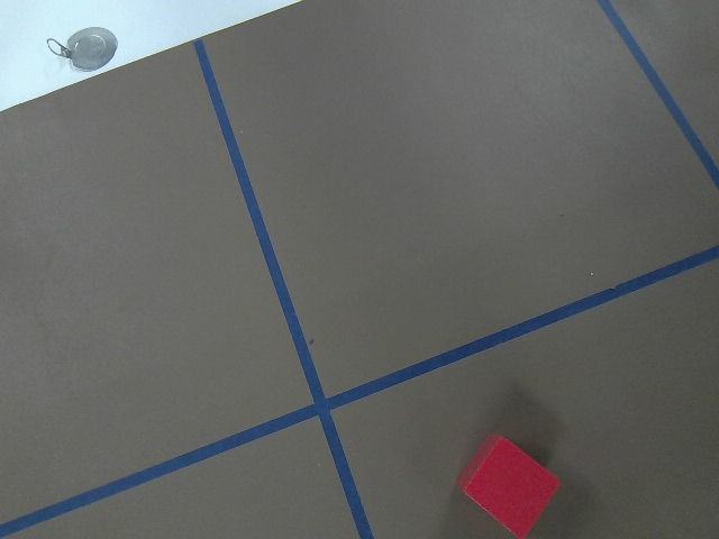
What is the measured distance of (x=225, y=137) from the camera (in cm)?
51.4

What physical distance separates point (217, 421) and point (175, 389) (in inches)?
1.86

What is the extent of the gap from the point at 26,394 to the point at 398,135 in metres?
0.411

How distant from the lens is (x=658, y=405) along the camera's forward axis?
42.1 centimetres

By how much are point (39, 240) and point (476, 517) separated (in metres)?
0.464

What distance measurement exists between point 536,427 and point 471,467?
0.067 metres

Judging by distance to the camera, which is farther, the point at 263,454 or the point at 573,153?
the point at 573,153

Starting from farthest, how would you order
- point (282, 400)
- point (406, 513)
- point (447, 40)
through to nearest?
1. point (447, 40)
2. point (282, 400)
3. point (406, 513)

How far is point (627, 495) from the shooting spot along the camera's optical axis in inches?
15.94

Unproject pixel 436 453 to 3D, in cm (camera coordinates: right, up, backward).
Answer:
(6.2, -14.7, -42.3)

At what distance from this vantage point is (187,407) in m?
0.446

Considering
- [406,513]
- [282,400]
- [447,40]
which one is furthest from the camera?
[447,40]

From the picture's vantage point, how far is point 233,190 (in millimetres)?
498

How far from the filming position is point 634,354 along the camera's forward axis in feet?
1.419

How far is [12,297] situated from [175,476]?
0.758 ft

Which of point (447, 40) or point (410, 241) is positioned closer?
point (410, 241)

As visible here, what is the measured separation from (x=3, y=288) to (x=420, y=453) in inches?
16.16

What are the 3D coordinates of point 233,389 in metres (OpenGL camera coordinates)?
(-0.109, -0.101, -0.448)

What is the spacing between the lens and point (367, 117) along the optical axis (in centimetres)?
51.0

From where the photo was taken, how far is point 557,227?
0.466 metres

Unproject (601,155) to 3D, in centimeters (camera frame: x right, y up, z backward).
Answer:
(22.4, 10.8, -48.2)

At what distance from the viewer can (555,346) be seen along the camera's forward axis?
43.9 cm

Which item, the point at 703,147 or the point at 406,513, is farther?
the point at 703,147
